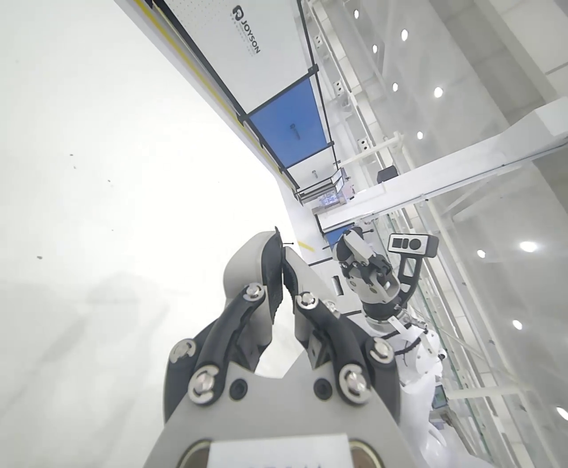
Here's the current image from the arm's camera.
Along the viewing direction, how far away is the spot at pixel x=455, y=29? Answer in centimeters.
260.4 cm
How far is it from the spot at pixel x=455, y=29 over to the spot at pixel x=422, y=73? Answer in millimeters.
780 mm
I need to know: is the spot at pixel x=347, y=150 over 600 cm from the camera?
No
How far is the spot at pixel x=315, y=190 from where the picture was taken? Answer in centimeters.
436.6 cm
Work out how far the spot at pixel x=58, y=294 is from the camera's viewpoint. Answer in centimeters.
12.9 cm
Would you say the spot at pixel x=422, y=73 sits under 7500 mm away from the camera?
Yes
